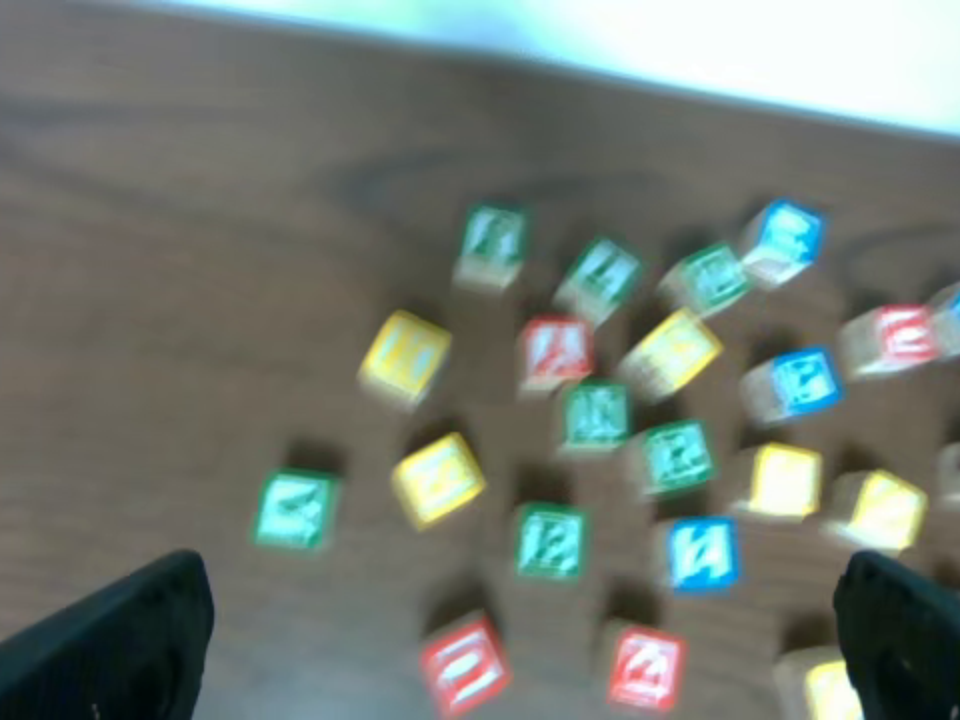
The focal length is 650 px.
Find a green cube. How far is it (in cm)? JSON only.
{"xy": [299, 497], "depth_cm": 28.6}
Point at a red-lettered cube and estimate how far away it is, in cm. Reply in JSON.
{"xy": [463, 659], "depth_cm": 27.9}
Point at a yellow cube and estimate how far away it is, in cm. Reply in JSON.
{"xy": [681, 349], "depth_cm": 32.8}
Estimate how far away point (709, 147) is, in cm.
39.6
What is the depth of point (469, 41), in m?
0.384
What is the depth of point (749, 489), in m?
0.324
